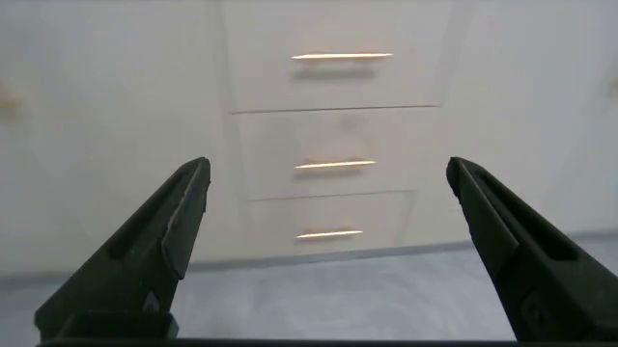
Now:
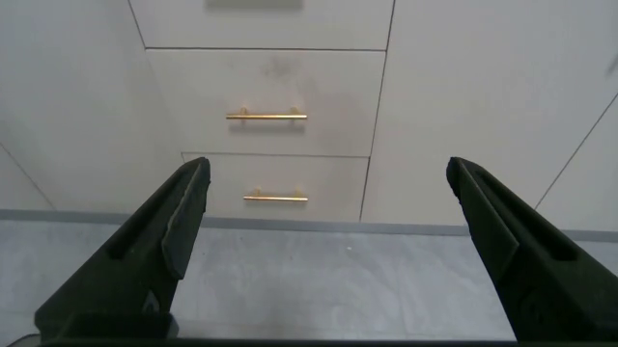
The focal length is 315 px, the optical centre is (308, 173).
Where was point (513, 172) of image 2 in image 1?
[520, 190]
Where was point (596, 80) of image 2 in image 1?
[581, 118]
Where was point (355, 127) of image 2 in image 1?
[404, 167]
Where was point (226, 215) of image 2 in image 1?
[274, 256]
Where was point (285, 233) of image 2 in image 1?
[328, 266]
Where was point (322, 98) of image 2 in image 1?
[381, 146]
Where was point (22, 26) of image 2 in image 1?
[123, 103]
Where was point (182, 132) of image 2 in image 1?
[252, 184]
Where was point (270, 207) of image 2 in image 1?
[317, 243]
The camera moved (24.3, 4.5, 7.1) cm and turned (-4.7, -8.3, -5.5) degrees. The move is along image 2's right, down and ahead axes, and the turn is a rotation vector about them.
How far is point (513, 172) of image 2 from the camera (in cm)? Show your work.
Match in image 1: (520, 190)
Lens distortion: small
Corrected for the turn = (520, 190) rotated by (4.7, 8.3, 5.5) degrees = (591, 190)
Parallax in x = 591 - 513 = 78 px
Pixels from centre = 591 - 308 = 283 px
Depth = (focal length * move right - pixels from centre * move ahead) / parallax = (315 * 24.3 - 283 * 7.1) / 78 = (7654.5 - 2009.3) / 78 = 5645.2 / 78 = 72.4 cm
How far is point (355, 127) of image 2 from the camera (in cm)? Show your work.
Match in image 1: (404, 167)
Lens distortion: small
Corrected for the turn = (404, 167) rotated by (4.7, 8.3, 5.5) degrees = (458, 152)
Parallax in x = 458 - 355 = 103 px
Pixels from centre = 458 - 308 = 150 px
Depth = (focal length * move right - pixels from centre * move ahead) / parallax = (315 * 24.3 - 150 * 7.1) / 103 = (7654.5 - 1065) / 103 = 6589.5 / 103 = 64.0 cm
